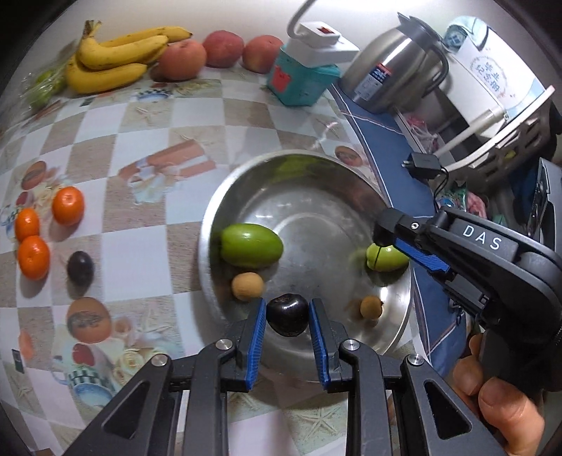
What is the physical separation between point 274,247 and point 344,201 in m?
0.125

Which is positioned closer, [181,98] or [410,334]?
[181,98]

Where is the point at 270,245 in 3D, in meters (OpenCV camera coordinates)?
(-0.011, -0.001, 0.172)

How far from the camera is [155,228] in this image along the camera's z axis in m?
0.165

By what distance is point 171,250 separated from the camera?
0.547ft

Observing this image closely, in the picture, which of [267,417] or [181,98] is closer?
[267,417]

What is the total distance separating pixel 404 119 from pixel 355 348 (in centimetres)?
64.0

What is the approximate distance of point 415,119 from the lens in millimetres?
458

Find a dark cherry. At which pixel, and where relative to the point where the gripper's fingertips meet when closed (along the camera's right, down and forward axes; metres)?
(287, 314), offset (0.002, 0.004, -0.012)

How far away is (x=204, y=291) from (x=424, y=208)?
401 millimetres

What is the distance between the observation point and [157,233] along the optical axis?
16.5 centimetres

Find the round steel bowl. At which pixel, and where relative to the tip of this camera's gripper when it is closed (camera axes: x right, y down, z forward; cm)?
(211, 225), offset (-5.4, -5.1, 2.3)

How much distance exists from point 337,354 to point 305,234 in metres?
0.161

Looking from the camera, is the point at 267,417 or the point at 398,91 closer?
the point at 267,417

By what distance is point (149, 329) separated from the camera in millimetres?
140

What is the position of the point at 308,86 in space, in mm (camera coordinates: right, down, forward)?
(34, -231, 245)

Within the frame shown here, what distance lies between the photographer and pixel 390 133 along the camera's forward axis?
0.394 meters

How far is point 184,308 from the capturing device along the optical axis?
0.158 meters

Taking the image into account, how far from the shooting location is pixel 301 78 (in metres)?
0.229
